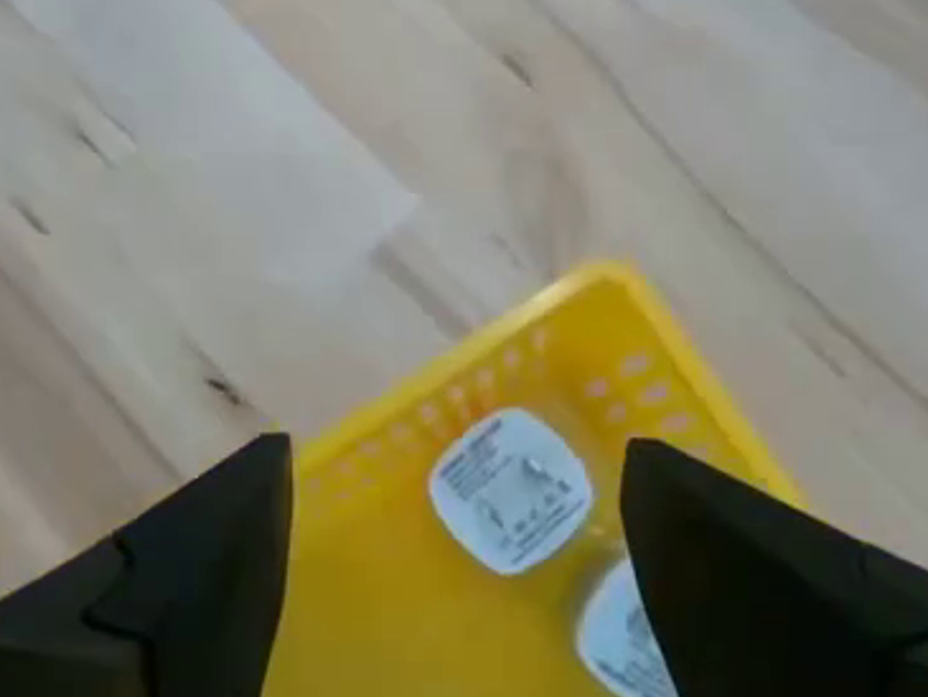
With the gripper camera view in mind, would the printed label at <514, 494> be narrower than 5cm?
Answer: Yes
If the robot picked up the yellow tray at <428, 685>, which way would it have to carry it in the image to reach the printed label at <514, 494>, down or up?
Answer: up
